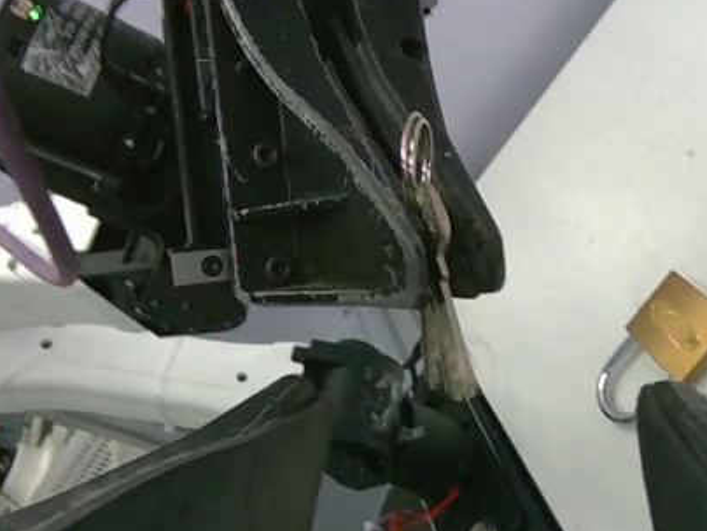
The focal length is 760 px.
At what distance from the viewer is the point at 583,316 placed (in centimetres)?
54.1

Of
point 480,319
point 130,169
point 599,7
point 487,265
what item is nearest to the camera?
point 487,265

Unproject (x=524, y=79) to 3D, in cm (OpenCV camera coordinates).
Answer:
(17.3, -18.7, 75.7)

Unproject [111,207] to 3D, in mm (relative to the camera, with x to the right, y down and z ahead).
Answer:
(-87, -21, 303)

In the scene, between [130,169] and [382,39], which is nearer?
[382,39]

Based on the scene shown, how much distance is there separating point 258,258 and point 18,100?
0.375ft

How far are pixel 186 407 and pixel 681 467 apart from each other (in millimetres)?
430

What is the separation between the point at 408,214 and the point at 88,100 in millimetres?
159

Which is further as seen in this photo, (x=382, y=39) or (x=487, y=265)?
(x=382, y=39)

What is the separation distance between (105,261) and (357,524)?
0.395 m

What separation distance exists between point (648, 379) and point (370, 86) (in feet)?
1.142

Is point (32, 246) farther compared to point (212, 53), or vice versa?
point (32, 246)

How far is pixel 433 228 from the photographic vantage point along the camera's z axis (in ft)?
0.501

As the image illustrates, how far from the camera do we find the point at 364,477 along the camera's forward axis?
20.76 inches

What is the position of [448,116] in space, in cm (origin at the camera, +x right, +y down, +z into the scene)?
(9.7, -14.8, 76.1)

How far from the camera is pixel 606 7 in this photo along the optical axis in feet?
2.416

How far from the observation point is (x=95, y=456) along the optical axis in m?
0.975

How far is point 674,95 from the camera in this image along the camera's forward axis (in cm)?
56.5

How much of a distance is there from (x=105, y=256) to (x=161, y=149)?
0.273 ft

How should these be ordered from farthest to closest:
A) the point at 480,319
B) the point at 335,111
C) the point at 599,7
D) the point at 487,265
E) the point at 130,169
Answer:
the point at 599,7
the point at 480,319
the point at 130,169
the point at 335,111
the point at 487,265

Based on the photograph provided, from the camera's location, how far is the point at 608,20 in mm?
692

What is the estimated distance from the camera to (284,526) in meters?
0.124

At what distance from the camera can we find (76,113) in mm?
273
